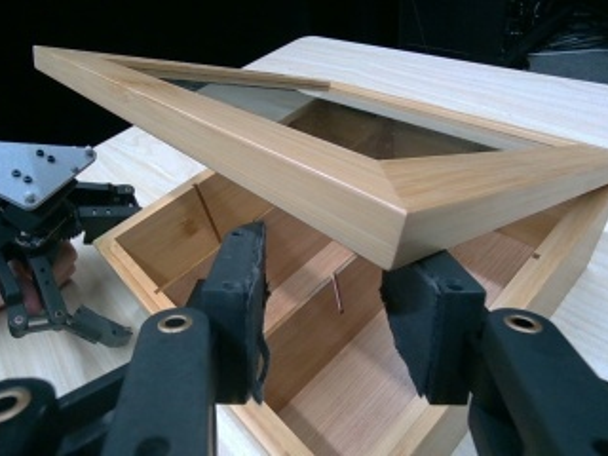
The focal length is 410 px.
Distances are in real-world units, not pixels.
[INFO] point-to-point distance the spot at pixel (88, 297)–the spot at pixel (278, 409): 20.4cm
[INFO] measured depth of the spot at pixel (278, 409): 23.6cm
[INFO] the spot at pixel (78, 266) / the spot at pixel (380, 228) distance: 37.4cm
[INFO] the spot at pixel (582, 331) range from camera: 24.9cm
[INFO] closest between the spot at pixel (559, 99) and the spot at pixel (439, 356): the spot at pixel (439, 356)
